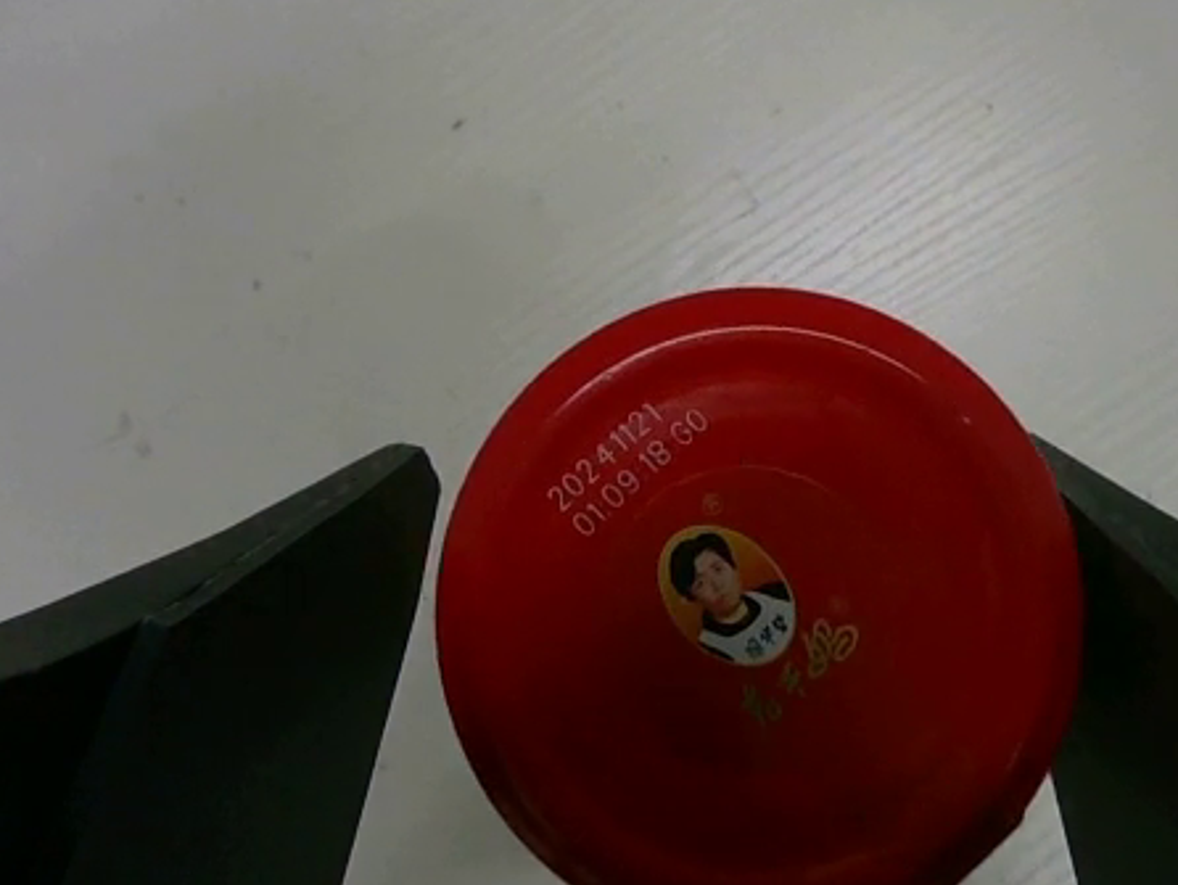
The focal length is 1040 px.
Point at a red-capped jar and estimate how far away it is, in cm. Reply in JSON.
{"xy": [759, 603], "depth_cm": 10.4}
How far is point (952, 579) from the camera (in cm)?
10.4
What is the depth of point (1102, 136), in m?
0.249
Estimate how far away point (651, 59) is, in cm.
25.4
